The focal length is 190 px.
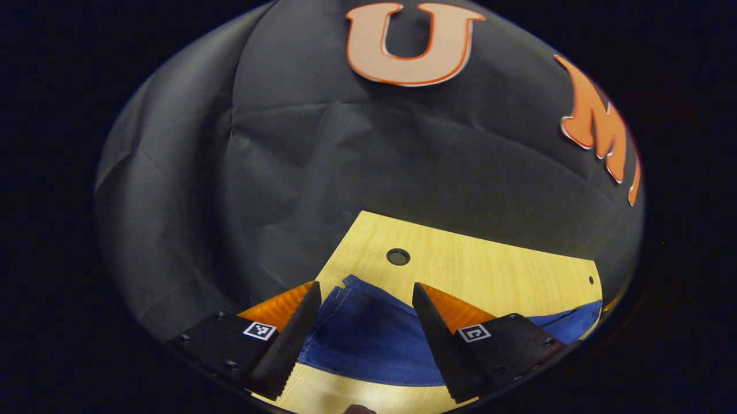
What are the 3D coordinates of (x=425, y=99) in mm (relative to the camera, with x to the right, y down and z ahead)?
(97, -211, 247)

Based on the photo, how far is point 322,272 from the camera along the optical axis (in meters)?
0.325

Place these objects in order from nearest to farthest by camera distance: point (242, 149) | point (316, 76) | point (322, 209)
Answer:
point (316, 76) → point (242, 149) → point (322, 209)

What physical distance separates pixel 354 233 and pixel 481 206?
0.993 ft

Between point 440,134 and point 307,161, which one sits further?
point 307,161

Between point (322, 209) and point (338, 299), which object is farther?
point (322, 209)

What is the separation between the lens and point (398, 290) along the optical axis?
309 mm

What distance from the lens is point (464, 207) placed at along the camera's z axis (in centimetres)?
37.6

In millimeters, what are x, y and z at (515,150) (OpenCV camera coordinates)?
(260, -119, 230)

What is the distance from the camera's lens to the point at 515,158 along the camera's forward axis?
24.0cm

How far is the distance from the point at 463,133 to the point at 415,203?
0.716 feet

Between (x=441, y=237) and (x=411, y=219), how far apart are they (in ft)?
0.312

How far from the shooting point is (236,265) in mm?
505

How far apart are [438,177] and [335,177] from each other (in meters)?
0.239

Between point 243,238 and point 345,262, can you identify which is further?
point 243,238

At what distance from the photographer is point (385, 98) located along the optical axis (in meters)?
0.269

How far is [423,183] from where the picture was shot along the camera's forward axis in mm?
377

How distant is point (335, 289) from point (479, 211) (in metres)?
0.355

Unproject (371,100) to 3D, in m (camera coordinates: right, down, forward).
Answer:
(0.007, -0.226, 0.280)

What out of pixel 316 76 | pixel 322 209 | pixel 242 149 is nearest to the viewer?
pixel 316 76

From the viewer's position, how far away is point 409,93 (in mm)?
250

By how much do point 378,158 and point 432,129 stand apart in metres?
0.133

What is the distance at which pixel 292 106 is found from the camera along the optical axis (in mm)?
303
